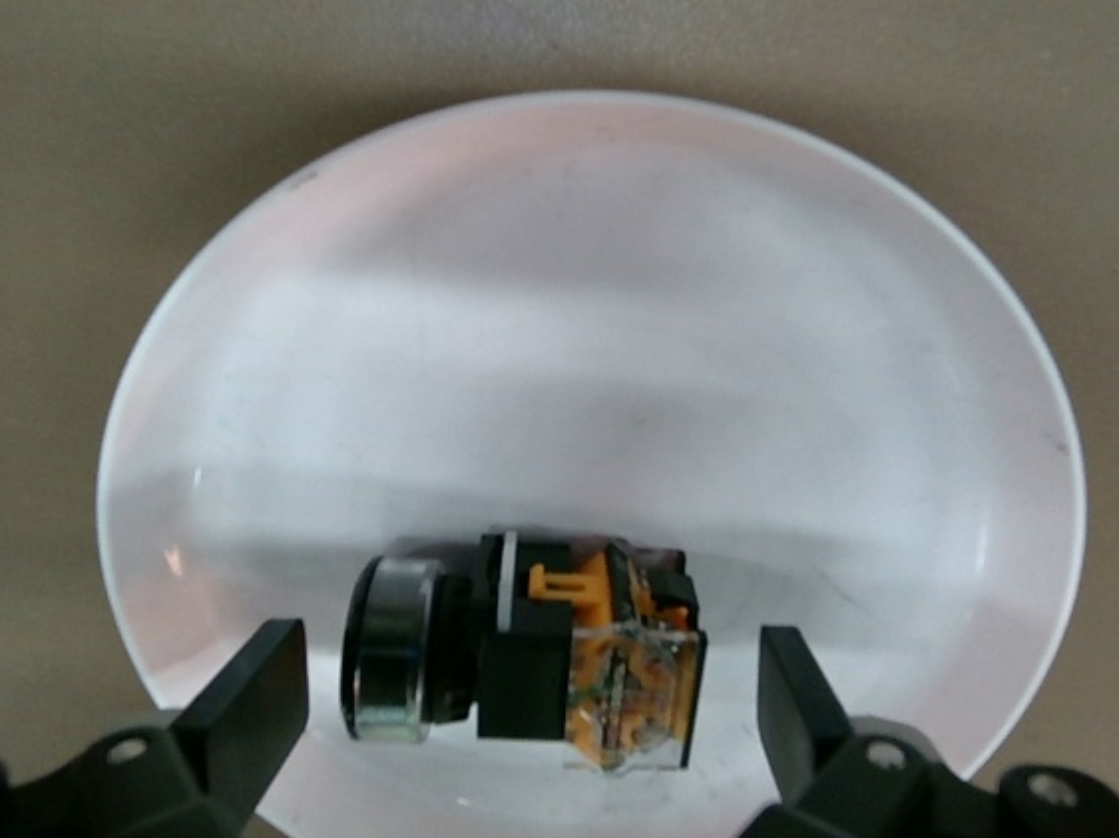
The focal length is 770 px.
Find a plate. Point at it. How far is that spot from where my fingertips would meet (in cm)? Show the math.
Where the fingertips would meet: pixel (539, 644), depth ≈ 16.4 cm
Plate: pixel (650, 319), depth ≈ 14.6 cm
Ahead = object depth − fingertip depth = 14.6 − 16.4 = -1.8 cm
Right of the fingertips ≈ 2.2 cm
Down from the fingertips ≈ -6.8 cm
Distance = √(ahead² + right² + down²) = √((-1.8)² + 2.2² + (-6.8)²) = 7.4 cm
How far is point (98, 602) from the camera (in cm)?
17.5
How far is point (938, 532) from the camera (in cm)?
15.8
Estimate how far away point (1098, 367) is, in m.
0.152
